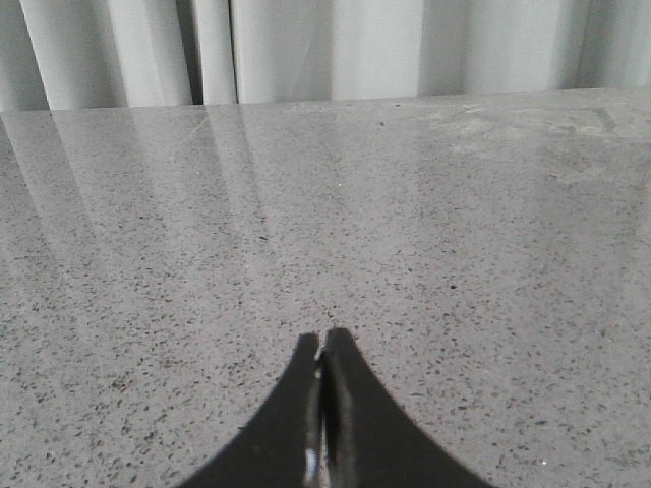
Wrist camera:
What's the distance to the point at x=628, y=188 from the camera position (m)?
0.359 m
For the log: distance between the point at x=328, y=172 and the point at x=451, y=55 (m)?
0.296 m
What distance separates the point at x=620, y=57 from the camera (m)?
0.600 m
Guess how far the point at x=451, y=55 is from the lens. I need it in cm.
61.5 cm
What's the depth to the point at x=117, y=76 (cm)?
66.5 cm
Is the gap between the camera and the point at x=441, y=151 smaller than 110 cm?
yep
